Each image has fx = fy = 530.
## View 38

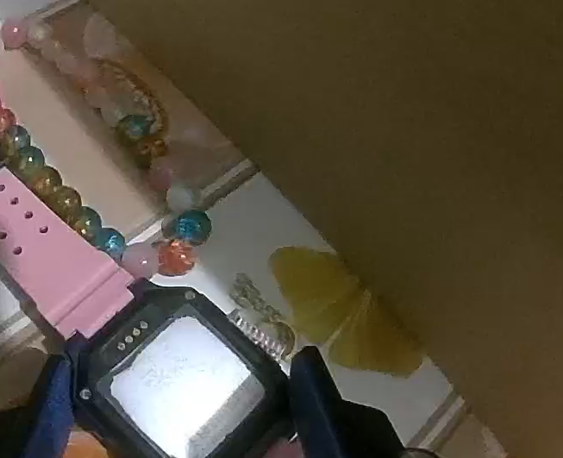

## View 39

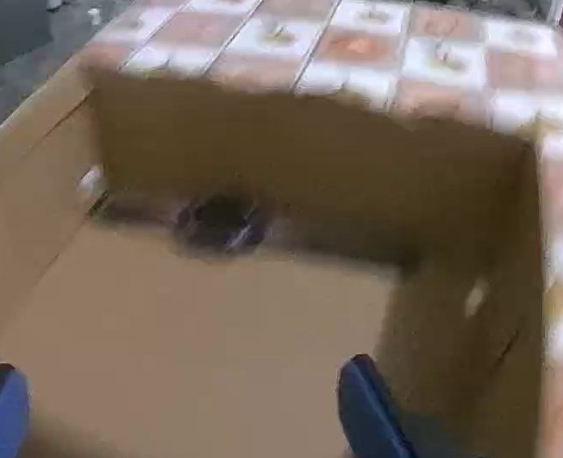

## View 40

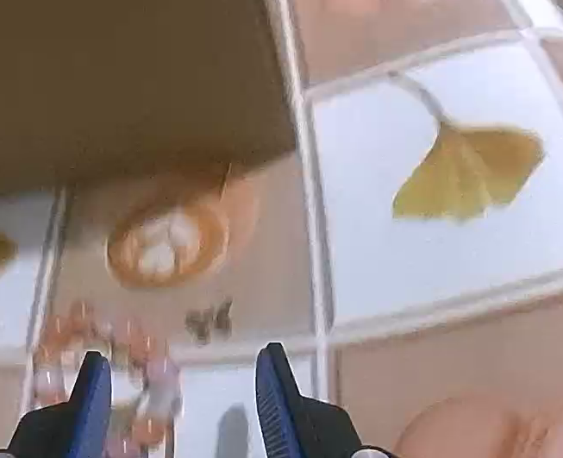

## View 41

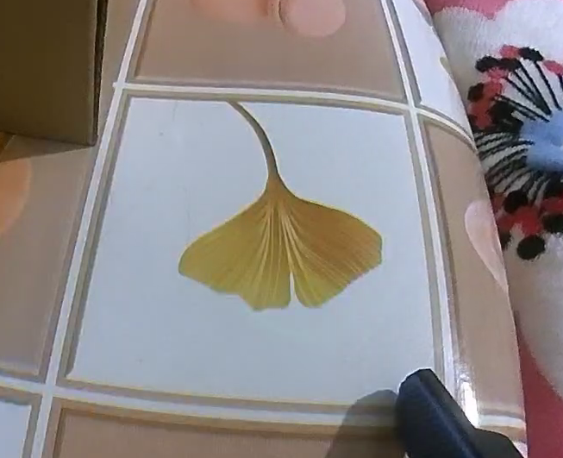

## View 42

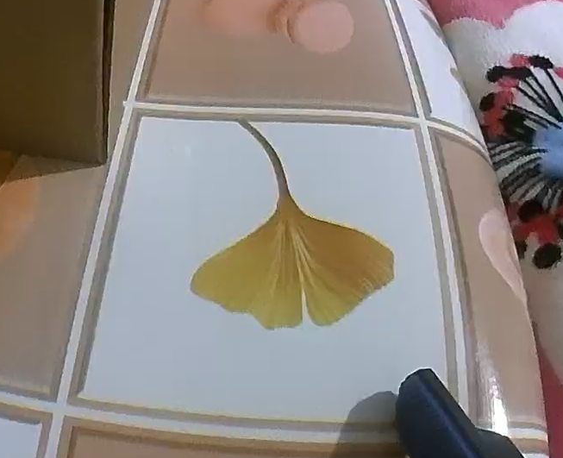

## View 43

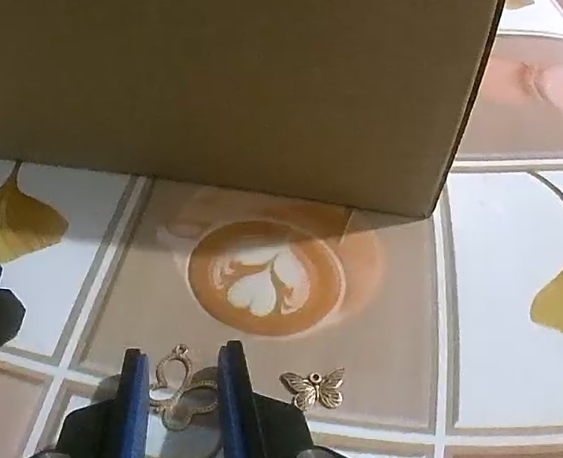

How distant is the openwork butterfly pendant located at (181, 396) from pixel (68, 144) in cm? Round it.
9 centimetres
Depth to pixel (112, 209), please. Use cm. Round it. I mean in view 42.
14 centimetres
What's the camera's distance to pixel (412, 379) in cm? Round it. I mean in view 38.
16 centimetres
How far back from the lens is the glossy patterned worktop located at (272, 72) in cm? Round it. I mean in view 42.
17 centimetres
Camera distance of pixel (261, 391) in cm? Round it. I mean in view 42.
11 centimetres
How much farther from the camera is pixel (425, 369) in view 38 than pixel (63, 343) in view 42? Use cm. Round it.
5 centimetres
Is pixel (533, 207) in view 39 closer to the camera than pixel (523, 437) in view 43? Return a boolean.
false
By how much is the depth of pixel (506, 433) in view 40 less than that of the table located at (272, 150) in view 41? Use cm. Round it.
3 centimetres
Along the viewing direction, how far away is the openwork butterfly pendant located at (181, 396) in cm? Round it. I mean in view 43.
12 centimetres
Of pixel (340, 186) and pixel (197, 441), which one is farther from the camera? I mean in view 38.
pixel (340, 186)
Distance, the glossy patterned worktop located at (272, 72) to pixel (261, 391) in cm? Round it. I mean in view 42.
10 centimetres
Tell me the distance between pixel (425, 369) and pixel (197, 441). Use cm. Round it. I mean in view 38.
8 centimetres
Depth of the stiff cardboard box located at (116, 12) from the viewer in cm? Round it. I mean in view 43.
12 centimetres
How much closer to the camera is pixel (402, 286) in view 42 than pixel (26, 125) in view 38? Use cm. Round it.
4 centimetres
